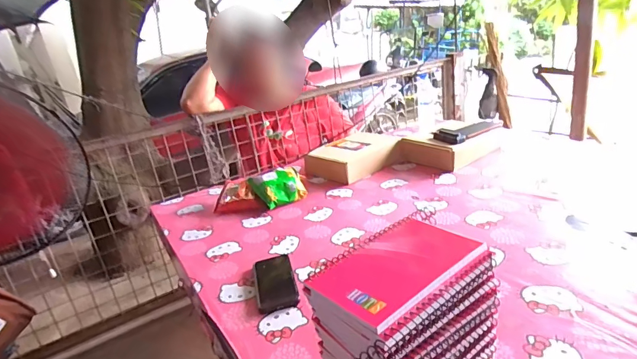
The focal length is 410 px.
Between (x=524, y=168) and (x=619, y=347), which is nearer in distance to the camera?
(x=619, y=347)

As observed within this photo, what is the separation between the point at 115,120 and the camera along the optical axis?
2.391 m

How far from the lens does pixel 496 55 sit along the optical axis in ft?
6.516

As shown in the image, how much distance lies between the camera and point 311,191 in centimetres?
119.8

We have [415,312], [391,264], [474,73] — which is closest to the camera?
[415,312]

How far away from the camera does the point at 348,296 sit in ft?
0.968

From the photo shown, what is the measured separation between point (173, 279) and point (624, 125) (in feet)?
6.294

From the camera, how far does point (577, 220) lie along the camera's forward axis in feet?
2.837

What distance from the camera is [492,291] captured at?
1.075 feet

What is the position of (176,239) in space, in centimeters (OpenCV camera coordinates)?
(-36.3, 15.4, 107.2)

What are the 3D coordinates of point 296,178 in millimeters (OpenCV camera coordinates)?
(-62, -4, 1182)

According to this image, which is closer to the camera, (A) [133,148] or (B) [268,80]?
(A) [133,148]

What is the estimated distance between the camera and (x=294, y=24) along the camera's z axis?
2.248m

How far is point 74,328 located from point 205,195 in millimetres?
576

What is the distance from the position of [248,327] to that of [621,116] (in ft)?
5.890

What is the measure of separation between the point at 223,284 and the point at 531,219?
2.254ft

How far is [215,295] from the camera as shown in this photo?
2.637ft

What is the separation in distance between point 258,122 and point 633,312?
1.182 m

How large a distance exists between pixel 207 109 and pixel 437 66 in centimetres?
106.6

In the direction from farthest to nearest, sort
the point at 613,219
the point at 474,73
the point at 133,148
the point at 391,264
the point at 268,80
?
the point at 474,73
the point at 268,80
the point at 133,148
the point at 613,219
the point at 391,264

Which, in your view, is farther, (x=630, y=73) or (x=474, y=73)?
(x=474, y=73)

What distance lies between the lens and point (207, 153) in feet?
4.508

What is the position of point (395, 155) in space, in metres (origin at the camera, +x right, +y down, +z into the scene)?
(0.257, -0.079, 1.343)
